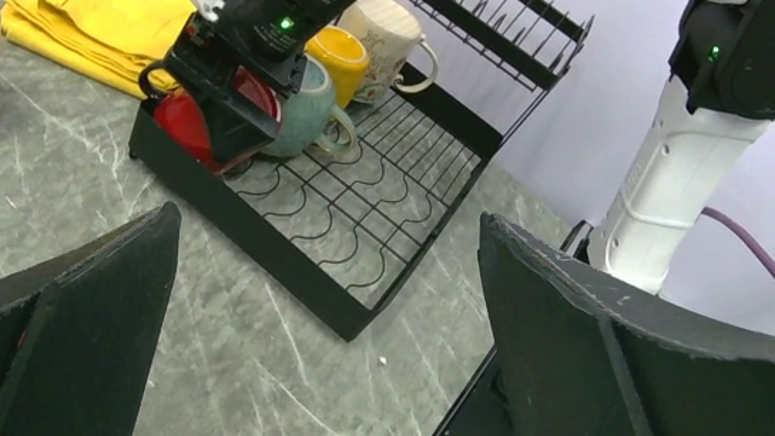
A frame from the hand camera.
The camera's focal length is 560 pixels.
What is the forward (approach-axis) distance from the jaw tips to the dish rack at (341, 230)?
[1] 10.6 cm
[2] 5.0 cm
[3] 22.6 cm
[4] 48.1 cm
3
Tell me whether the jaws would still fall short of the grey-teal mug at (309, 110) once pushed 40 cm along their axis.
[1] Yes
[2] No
2
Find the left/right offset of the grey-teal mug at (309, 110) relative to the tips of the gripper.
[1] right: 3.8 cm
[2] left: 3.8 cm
2
